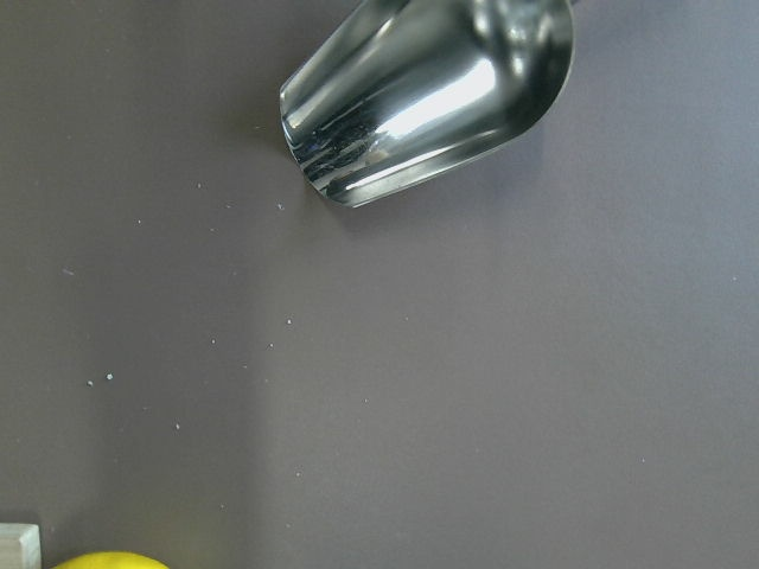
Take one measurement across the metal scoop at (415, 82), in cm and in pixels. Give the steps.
Actual span ~ 14.9 cm
Edge pixels: (285, 133), (572, 21)
Span in pixels = sqrt((572 - 285)**2 + (133 - 21)**2) = 308 px
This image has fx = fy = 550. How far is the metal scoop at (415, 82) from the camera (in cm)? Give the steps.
Depth = focal length * actual span / span in pixels = 550 * 14.9 / 308 = 26.6 cm
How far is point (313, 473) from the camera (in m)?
0.312
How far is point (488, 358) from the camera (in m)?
0.311
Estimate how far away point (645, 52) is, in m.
0.301
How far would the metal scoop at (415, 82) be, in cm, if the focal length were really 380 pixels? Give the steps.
Depth = focal length * actual span / span in pixels = 380 * 14.9 / 308 = 18.4 cm
